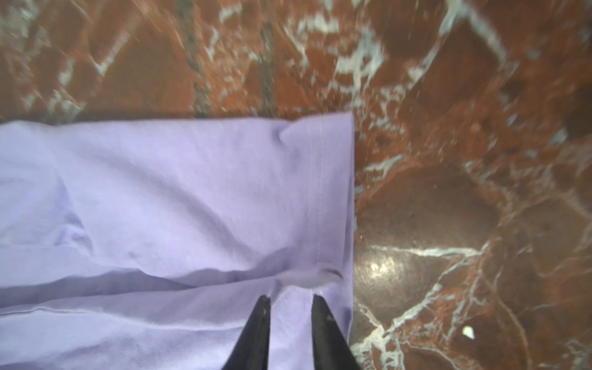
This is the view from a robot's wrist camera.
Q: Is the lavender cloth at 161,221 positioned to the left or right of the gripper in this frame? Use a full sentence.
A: In this image, the lavender cloth at 161,221 sits on the gripper's left.
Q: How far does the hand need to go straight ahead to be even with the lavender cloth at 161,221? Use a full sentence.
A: Ignoring sideways offset, the lavender cloth at 161,221 is ahead of the fingertips along the approach axis by 4.6 centimeters.
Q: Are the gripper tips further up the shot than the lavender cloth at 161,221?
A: No.
